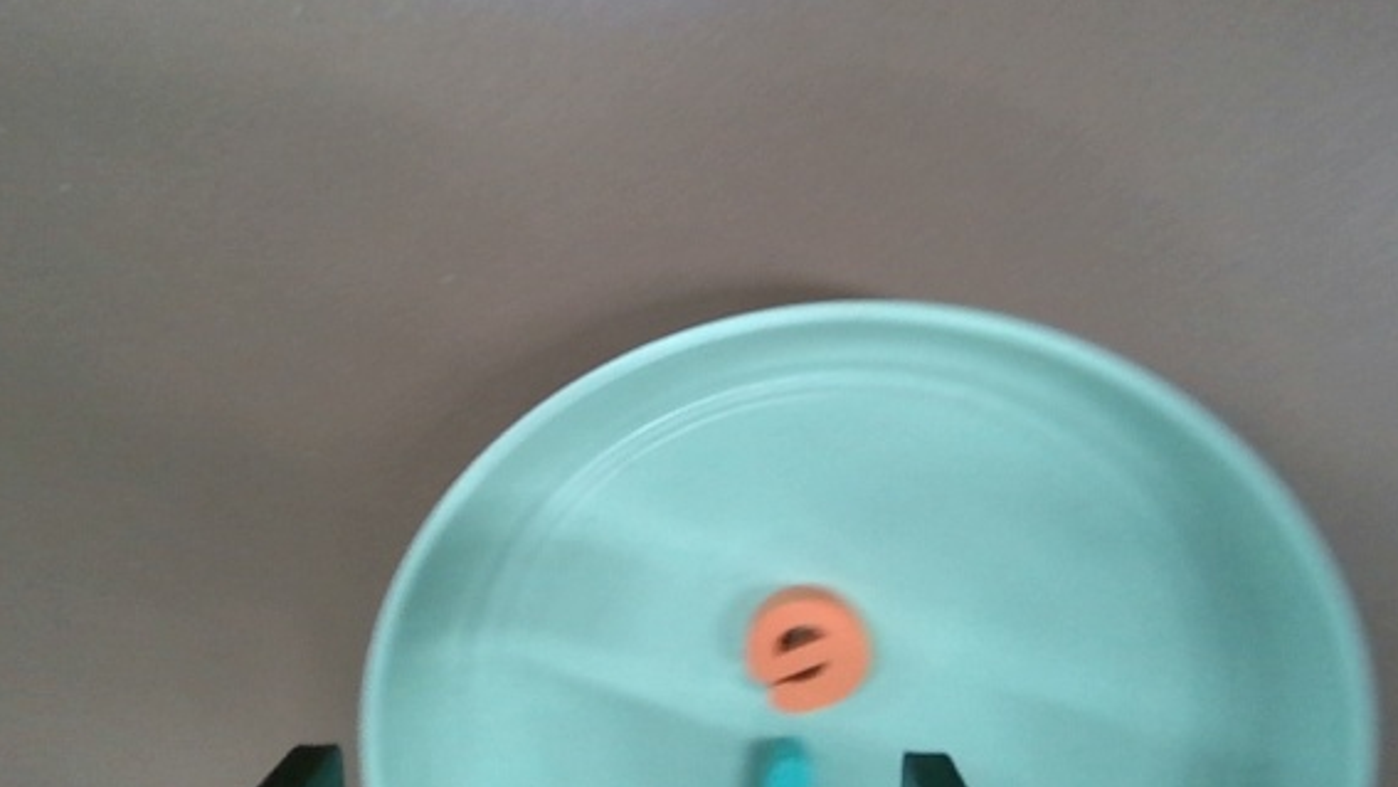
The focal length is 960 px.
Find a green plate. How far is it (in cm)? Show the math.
Position in the image: (1083, 543)
Opposite edges: (360, 738), (1340, 574)
Span in pixels = √((1340 - 360)² + (738 - 574)²) = 994 px
True span ≈ 19.0 cm
Distance = focal length · true span / span in pixels = 960 · 19.0 / 994 = 18.4 cm
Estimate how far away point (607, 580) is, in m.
0.201
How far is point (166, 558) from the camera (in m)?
0.219
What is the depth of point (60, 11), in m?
0.190
